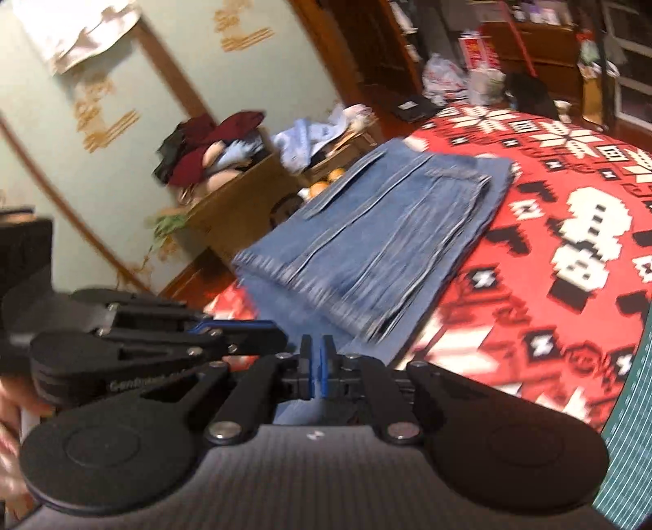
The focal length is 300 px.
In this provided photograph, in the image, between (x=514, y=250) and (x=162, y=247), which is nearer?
(x=514, y=250)

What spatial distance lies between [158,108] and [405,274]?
132.6 cm

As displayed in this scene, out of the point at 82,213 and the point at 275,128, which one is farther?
the point at 275,128

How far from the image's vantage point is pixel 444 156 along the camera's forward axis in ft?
0.895

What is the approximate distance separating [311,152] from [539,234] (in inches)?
42.72

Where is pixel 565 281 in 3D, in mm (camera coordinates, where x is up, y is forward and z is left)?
(-10, 172, -192)

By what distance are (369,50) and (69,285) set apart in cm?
257.4

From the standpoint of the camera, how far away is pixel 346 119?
1195mm

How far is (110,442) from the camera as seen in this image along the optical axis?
4.2 centimetres

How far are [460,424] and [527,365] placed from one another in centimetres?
15.2

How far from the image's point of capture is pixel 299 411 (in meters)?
0.159

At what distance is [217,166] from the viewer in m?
1.010

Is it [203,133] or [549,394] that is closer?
[549,394]

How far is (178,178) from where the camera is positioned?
3.243 ft

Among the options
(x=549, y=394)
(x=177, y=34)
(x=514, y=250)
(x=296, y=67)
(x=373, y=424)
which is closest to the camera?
(x=373, y=424)

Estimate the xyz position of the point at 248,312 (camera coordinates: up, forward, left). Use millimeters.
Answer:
(-44, 296, 65)

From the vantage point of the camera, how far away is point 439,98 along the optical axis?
151.6 centimetres

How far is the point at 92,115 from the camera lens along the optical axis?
897 millimetres

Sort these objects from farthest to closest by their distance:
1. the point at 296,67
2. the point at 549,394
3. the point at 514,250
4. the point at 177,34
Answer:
the point at 296,67 > the point at 177,34 > the point at 514,250 > the point at 549,394

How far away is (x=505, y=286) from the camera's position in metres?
0.198

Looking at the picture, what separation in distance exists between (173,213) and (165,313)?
106.0 centimetres

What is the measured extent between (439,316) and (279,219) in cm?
99.4

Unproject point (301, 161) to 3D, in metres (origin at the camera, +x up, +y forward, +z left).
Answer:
(0.427, 1.160, 0.051)
